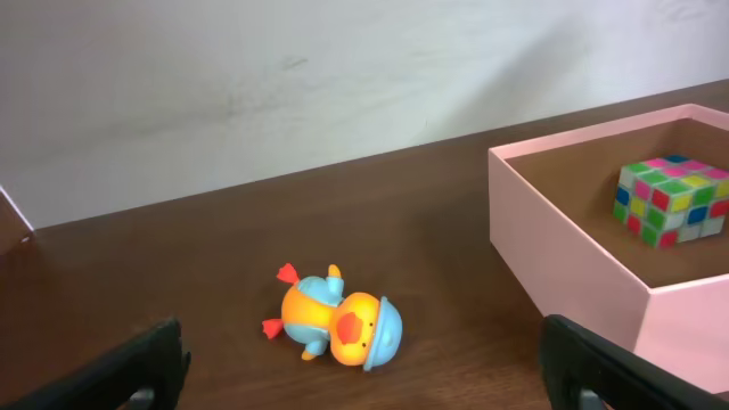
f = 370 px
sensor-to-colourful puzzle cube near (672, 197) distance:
0.296 m
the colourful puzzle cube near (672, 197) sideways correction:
Right: 0.248 m
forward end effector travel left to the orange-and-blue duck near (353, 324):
0.133 m
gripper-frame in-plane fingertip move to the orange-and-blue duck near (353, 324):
Left: 0.009 m / down: 0.123 m
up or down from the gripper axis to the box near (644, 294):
Down
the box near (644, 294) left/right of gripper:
Right
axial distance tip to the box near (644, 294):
0.071 m
